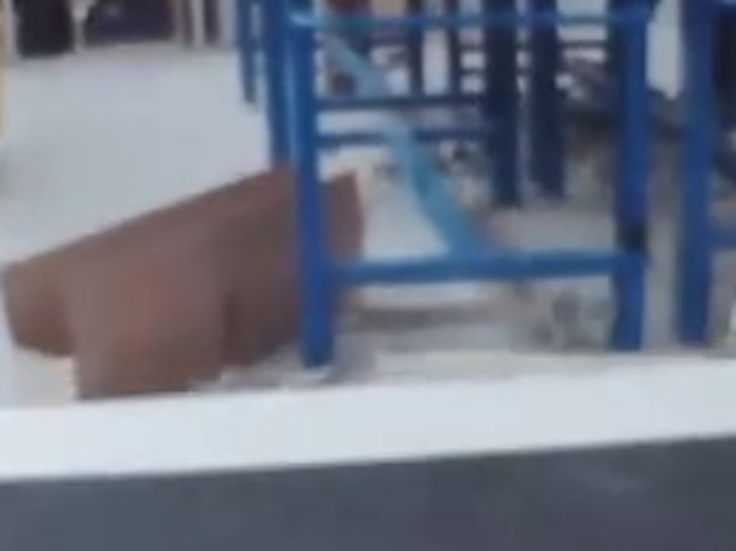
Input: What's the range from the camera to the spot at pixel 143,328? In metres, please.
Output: 3.12 metres
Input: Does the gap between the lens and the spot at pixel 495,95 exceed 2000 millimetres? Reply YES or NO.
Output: YES
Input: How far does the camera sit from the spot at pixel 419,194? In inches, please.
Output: 160 inches
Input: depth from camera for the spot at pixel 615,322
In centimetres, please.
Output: 331 centimetres
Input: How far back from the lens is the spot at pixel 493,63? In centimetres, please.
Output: 443 centimetres
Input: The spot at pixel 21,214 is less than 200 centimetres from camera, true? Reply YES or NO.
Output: NO
